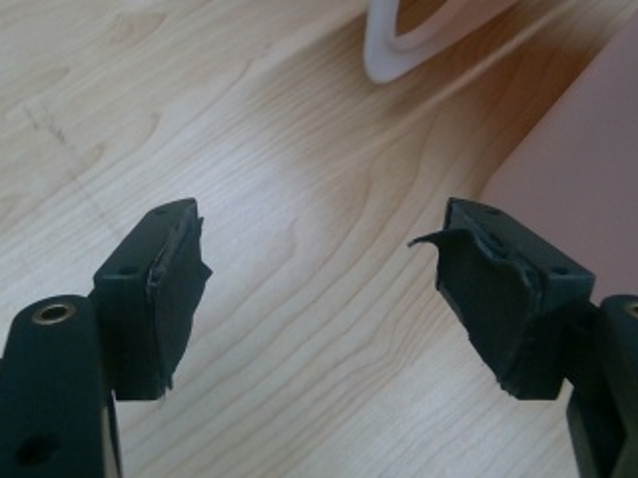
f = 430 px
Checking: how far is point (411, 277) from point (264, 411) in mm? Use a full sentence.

The estimated distance from point (264, 411) to point (411, 277) is 91mm.

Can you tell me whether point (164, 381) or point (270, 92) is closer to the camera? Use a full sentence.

Of point (164, 381) and point (270, 92), the lower depth value goes to point (164, 381).

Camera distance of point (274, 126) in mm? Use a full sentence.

In this image, the depth of point (274, 126) is roughly 235mm.

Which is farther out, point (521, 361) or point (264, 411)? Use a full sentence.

For point (521, 361) versus point (264, 411), the deeper object is point (264, 411).

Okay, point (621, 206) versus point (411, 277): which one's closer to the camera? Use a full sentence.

Between point (621, 206) and point (411, 277), the one closer to the camera is point (621, 206).

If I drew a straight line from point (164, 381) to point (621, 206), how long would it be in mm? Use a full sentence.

A string stretched from point (164, 381) to point (621, 206) would measure 158mm.

